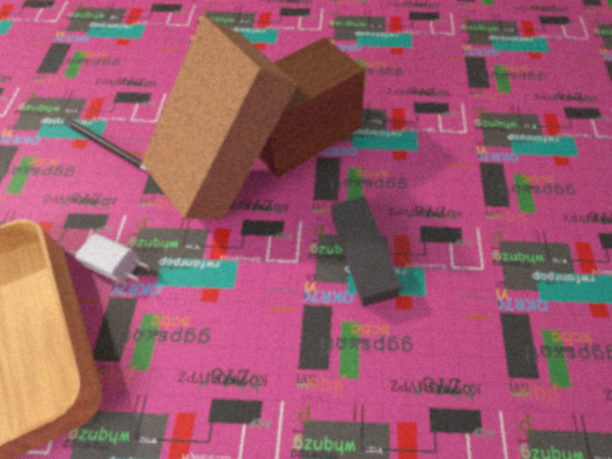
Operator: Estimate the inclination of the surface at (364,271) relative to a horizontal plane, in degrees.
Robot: 0
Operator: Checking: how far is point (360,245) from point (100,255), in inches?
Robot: 8.2
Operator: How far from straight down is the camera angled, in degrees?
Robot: 34
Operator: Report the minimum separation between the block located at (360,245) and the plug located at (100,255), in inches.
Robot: 6.2
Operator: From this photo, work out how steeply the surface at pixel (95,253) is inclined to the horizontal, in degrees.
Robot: 1
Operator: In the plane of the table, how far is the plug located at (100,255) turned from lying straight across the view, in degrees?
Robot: 27
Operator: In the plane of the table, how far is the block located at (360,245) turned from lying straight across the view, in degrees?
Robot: 76
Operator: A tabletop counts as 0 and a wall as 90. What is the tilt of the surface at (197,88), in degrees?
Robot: 46
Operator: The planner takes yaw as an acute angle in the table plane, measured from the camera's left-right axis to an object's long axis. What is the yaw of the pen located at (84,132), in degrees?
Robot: 36
